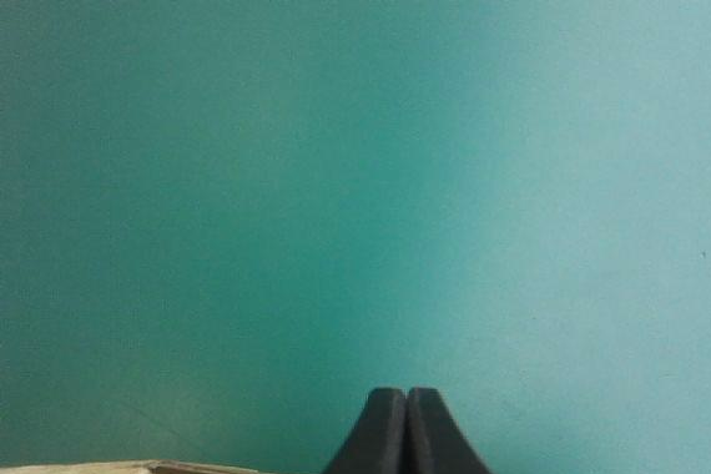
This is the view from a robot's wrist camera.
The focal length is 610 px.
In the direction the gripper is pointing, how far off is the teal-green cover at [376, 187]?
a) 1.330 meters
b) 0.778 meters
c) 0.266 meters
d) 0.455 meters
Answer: c
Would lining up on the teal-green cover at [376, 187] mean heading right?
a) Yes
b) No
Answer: b
